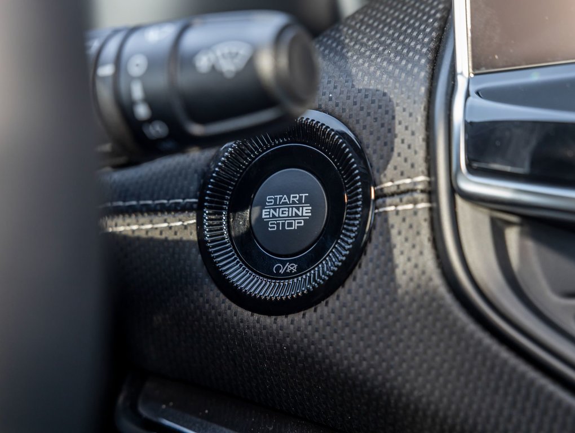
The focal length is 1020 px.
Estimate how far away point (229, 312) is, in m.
0.358
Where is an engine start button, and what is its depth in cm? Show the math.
Pixel: (288, 212)
Edge pixels: (274, 253), (302, 169)
Span in pixels = √((302 − 274)² + (253 − 169)²) = 89 px
Physical span ≈ 3.0 cm
Distance from the camera = focal length × physical span ÷ span in pixels = 1020 × 3.0 ÷ 89 = 34.4 cm
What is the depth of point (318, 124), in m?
0.346
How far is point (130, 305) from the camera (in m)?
0.383
